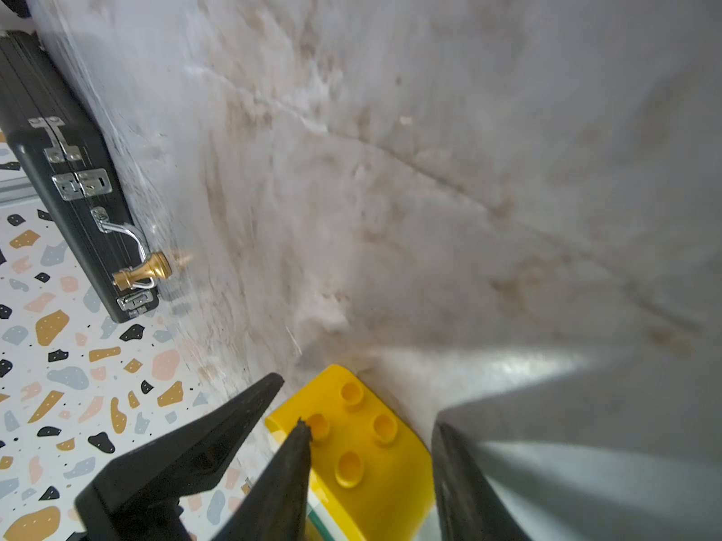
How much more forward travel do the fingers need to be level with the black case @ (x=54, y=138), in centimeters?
~23.0 cm

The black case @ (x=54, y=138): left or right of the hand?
Left

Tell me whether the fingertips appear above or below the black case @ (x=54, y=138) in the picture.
Below

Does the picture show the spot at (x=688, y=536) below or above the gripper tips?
Below

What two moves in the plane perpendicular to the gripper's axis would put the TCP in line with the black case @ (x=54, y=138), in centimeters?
Left by 29.4 cm, up by 6.4 cm

